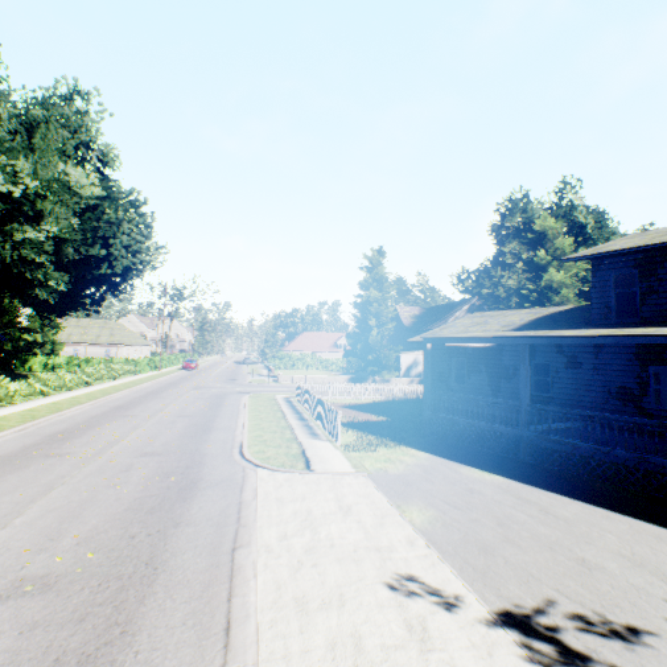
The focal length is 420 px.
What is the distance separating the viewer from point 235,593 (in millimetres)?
6504

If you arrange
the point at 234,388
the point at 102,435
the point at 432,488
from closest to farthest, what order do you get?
the point at 432,488 → the point at 102,435 → the point at 234,388

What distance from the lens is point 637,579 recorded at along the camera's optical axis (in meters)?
7.31

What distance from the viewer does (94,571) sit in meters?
7.03

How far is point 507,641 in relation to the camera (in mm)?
5660

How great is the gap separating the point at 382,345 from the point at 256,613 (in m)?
45.7

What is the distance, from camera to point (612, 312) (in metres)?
17.3

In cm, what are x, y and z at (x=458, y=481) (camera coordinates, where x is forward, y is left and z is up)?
(1250, -364, -425)

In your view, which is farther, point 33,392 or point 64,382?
point 64,382

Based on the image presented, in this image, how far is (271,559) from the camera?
7494 millimetres

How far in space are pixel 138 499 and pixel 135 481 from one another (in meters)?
1.48

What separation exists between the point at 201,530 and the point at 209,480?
3.26m

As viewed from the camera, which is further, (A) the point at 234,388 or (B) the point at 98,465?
(A) the point at 234,388

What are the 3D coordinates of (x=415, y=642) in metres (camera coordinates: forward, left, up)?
(5.51, -1.02, -3.81)

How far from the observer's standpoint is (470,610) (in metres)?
6.27

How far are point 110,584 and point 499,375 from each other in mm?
19442

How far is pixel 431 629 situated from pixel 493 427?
1140 cm

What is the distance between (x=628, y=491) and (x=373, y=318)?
3664 centimetres

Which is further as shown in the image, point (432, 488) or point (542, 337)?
point (542, 337)

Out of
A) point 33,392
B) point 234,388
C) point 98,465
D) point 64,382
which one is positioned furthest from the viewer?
point 234,388

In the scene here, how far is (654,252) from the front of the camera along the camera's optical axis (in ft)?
52.6

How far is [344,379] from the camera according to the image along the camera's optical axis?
1883 inches

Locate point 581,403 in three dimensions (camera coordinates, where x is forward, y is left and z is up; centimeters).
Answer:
(1832, -1074, -298)
